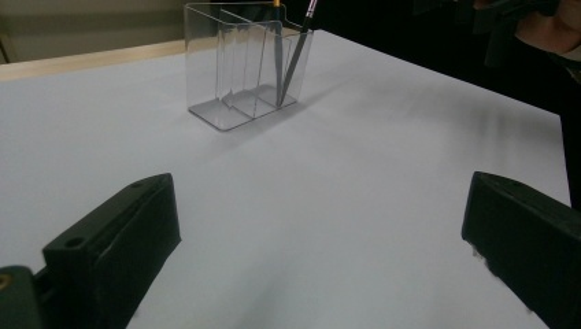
The spot at [555, 43] vs the spot at [244, 180], which is nearer the lens?
A) the spot at [244, 180] B) the spot at [555, 43]

A)

What distance is the spot at [40, 218] from the camera at?
A) 18cm B) 83cm C) 38cm

A)

Do you think the spot at [369, 82] or the spot at [339, 298] is closer to the camera?
A) the spot at [339, 298] B) the spot at [369, 82]

A)

Find the depth of the spot at [328, 272].
A) 9cm B) 2cm C) 19cm D) 4cm

C)

If I'm looking through this camera, how far away is the spot at [483, 119]?
A) 30cm B) 44cm

B)

Distance between the spot at [483, 119] and the spot at [244, 180] please
A) 39cm B) 163cm C) 19cm D) 80cm

A)

